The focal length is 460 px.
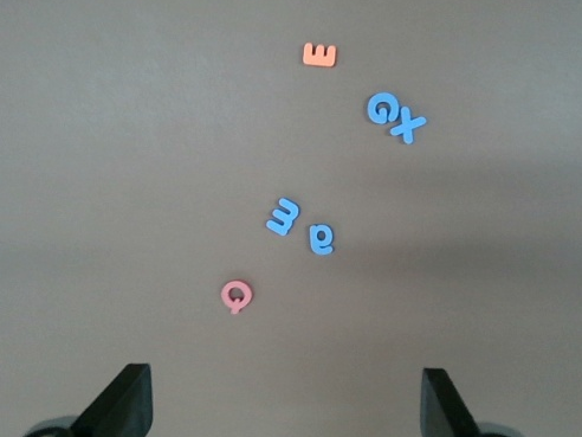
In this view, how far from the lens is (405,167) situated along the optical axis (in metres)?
0.485

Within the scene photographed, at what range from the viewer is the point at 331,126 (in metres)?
0.481

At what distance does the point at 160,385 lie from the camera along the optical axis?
548 mm

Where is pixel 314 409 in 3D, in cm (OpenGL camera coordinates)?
(2.8, -22.6, -54.3)

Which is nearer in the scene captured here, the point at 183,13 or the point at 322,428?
the point at 183,13

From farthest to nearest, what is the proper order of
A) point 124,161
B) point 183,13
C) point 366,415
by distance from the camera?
point 366,415
point 124,161
point 183,13

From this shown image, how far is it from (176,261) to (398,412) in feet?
1.031

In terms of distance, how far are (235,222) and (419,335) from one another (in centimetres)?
24.5

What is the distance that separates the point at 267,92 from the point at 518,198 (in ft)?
0.958

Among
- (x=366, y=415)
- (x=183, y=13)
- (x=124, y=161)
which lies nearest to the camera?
(x=183, y=13)

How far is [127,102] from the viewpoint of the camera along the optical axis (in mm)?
487

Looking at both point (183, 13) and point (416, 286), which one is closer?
point (183, 13)

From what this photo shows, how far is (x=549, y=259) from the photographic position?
1.623ft

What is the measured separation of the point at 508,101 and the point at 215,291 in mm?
377

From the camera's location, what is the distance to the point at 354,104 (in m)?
0.475

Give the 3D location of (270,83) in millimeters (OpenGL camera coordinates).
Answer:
(-21, 140, -476)

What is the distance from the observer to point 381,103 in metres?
0.472

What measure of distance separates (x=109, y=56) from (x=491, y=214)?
437mm

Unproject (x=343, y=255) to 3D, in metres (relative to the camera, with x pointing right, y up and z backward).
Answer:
(0.059, -0.040, -0.506)

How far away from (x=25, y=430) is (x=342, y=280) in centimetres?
42.4

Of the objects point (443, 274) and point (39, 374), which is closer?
point (443, 274)

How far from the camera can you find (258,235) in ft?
1.664

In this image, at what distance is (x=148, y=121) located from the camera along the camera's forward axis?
49.0 cm
